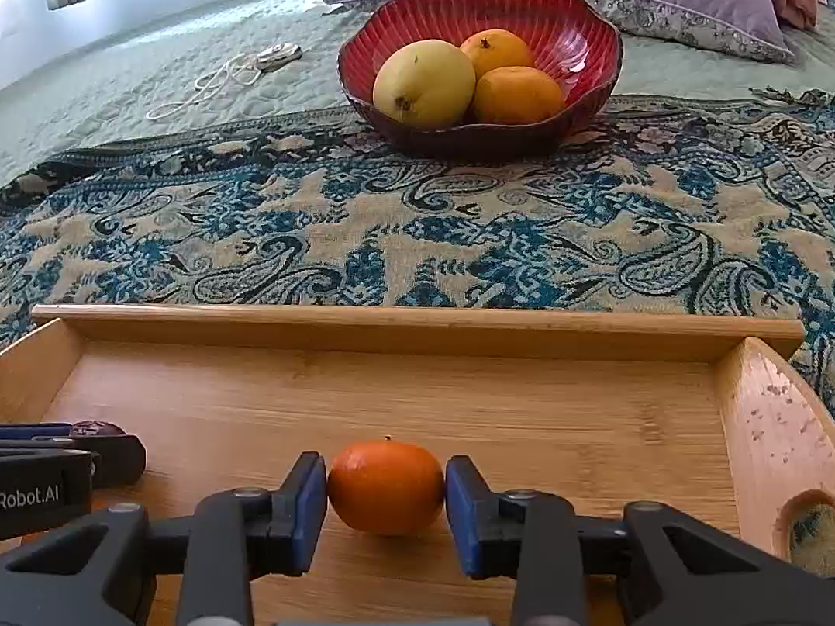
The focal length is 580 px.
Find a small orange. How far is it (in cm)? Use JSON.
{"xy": [386, 488], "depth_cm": 13.6}
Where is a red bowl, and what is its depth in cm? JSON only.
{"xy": [578, 26], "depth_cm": 40.1}
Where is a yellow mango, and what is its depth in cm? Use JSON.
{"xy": [423, 82], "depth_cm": 36.6}
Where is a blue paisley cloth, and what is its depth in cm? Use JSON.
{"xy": [470, 236], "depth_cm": 31.4}
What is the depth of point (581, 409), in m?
0.205
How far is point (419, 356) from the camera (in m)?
0.236
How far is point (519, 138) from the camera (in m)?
0.358
